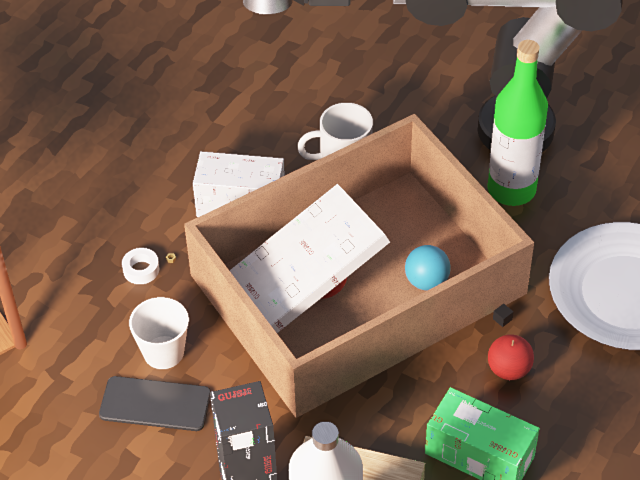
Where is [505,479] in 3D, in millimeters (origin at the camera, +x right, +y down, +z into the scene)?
(246, 318, 2089)

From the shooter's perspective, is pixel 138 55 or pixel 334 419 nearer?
pixel 334 419

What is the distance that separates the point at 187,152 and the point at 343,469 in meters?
0.823

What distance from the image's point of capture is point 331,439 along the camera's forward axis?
1805 millimetres

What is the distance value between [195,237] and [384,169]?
34.8 centimetres

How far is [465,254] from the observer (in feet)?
7.762

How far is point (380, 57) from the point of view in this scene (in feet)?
8.657

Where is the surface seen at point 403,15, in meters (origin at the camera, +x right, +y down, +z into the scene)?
(0.143, -0.385, 2.703)

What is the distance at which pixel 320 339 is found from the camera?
227.1 cm

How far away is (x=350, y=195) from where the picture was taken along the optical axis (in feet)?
7.948

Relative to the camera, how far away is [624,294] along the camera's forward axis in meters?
2.312

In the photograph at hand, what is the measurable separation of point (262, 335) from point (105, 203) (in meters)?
0.427

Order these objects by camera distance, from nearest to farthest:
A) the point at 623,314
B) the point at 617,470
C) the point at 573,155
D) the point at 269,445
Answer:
the point at 269,445, the point at 617,470, the point at 623,314, the point at 573,155

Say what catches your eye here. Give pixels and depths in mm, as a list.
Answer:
- bottle (518, 132): 2301 mm
- book (308, 257): 2251 mm

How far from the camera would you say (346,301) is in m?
2.314

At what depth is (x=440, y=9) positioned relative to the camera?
92.31 inches

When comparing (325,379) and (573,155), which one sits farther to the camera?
(573,155)

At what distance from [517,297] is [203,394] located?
1.588ft
